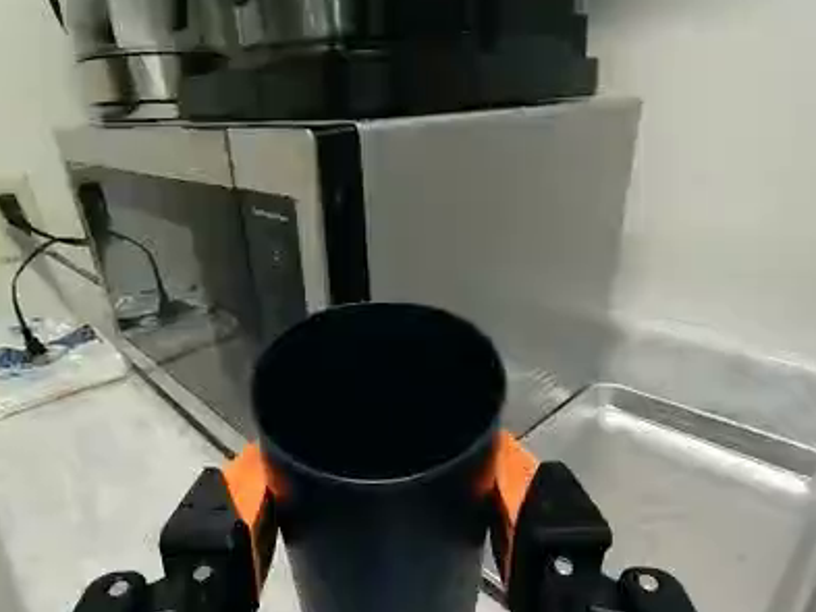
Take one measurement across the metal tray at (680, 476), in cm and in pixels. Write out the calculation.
True size ≈ 26.1 cm
Opposite edges: (585, 391), (809, 593)
Size in pixels = √((809 - 585)² + (593 - 391)²) = 302 px
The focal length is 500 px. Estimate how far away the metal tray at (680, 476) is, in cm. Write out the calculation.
Depth = focal length · true size / size in pixels = 500 · 26.1 / 302 = 43.2 cm
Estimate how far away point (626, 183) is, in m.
0.476
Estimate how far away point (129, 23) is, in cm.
48.3
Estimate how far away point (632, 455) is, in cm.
48.9
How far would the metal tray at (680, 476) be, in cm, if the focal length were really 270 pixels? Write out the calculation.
Depth = focal length · true size / size in pixels = 270 · 26.1 / 302 = 23.3 cm
